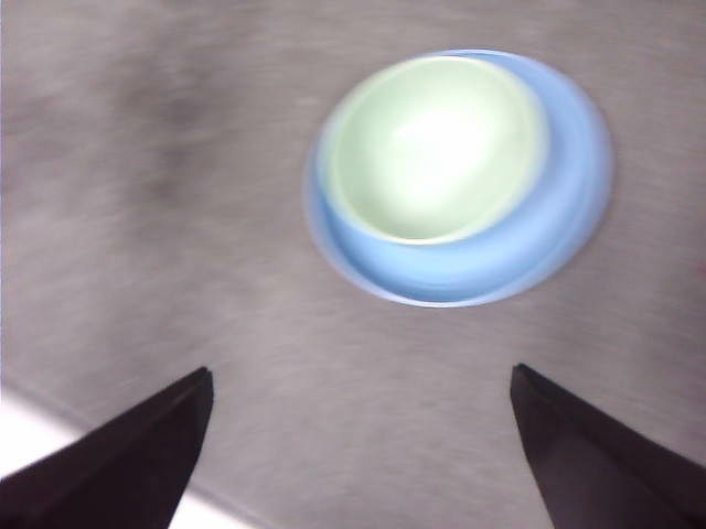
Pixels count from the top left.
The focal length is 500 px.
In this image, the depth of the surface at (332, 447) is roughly 33.0 centimetres.
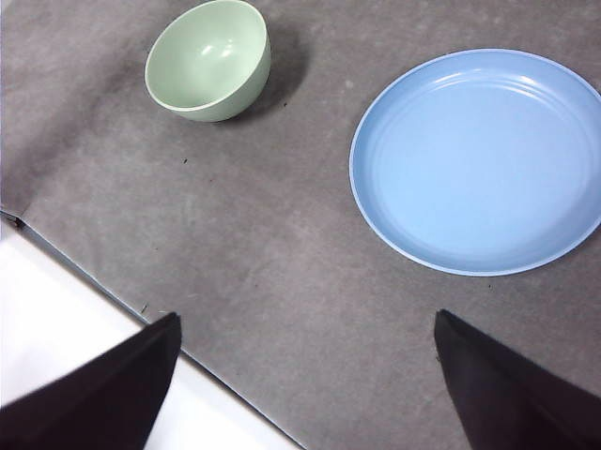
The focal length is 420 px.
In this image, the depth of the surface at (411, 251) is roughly 33.5 centimetres.
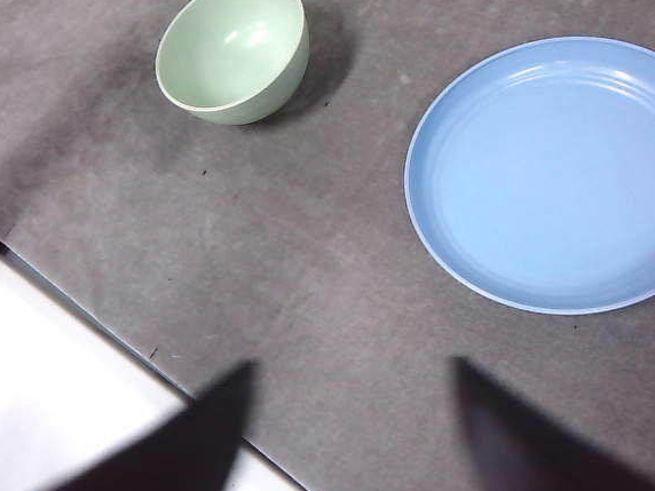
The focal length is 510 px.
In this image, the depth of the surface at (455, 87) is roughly 38.0 centimetres.
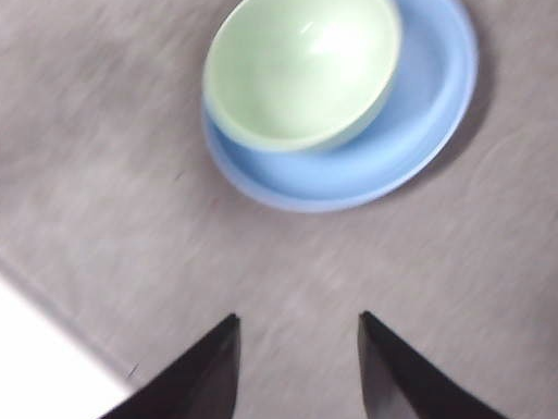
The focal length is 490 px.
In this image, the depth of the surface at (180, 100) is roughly 43.3 centimetres.
